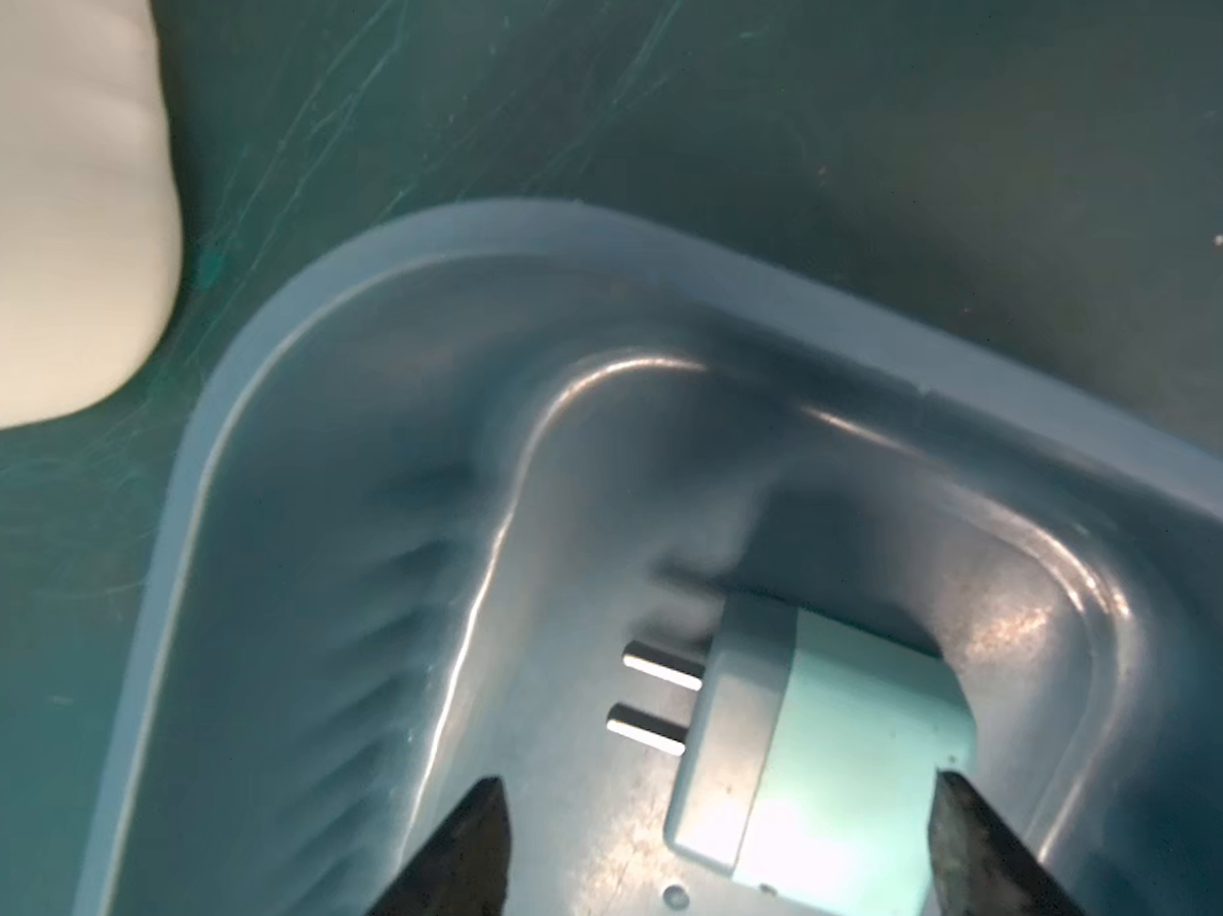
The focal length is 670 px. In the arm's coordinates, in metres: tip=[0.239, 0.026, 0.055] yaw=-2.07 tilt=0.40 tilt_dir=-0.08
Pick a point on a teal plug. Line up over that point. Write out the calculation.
Teal plug: pixel (828, 731)
Spot straight below the gripper: (755, 753)
Offset right in the image ≈ 0.012 m
Offset up in the image ≈ 0.004 m
Image right, in the arm's axes = (cos(yaw), sin(yaw)) = (cos(-2.07), sin(-2.07)) = (-0.479, -0.878)
Image up, in the arm's axes = (-sin(yaw), cos(yaw)) = (0.878, -0.479)
Move = offset right · image right + offset up · image up = 0.012 · (-0.479, -0.878) + 0.004 · (0.878, -0.479) = (-0.002, -0.012) m
New position = tip + move = (0.239, 0.026) + (-0.002, -0.012) = (0.237, 0.014) m
Distance to move = √((-0.002)² + (-0.012)²) = 0.012 m
Already lined up (within 0.02 m)? 0.012 < 0.02, so yes
